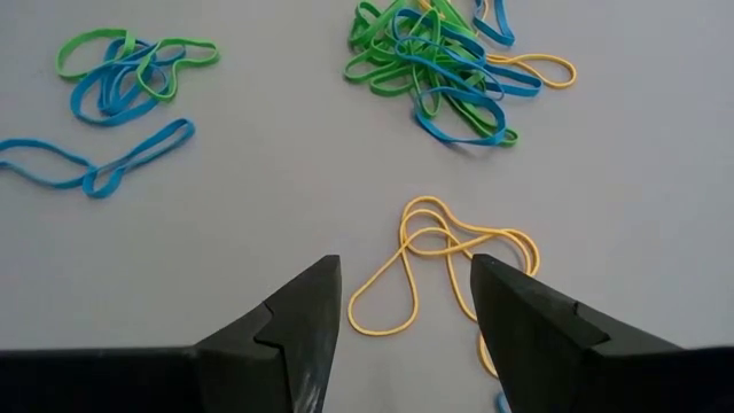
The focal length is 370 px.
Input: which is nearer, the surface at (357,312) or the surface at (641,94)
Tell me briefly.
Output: The surface at (357,312) is the nearer one.
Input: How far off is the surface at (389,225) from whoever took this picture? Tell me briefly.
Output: About 22.9 cm.
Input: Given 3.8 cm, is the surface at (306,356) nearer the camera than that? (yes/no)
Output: no
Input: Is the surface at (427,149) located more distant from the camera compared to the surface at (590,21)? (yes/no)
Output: no
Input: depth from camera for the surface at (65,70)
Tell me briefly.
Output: Estimated at 28.6 cm.
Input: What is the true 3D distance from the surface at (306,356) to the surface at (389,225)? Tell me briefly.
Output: Looks like 16.3 cm.
